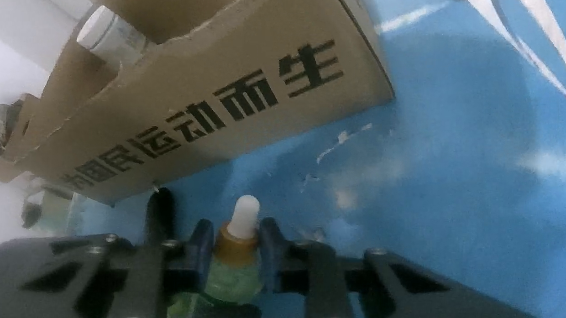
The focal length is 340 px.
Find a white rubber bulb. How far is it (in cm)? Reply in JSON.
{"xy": [245, 217], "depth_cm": 12.8}
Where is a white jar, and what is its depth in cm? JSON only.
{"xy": [110, 35], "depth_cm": 34.0}
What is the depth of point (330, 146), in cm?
20.8
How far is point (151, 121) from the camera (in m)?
0.21
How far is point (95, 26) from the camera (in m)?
0.33
